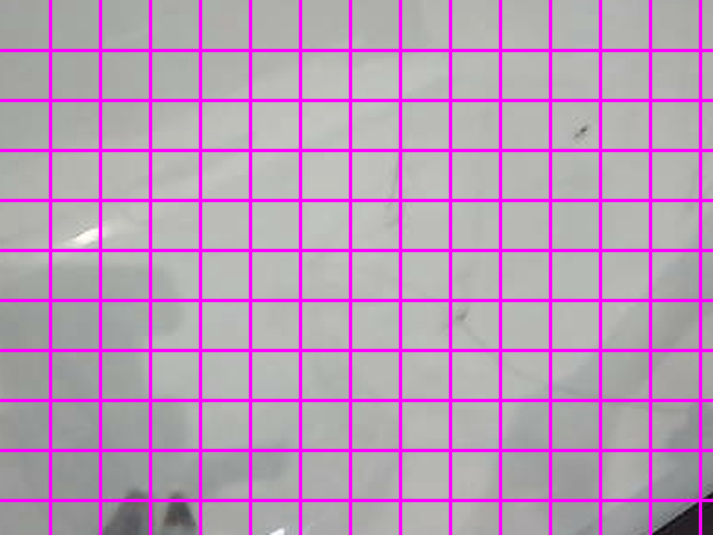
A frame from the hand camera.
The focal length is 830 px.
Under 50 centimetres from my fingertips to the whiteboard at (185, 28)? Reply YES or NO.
YES
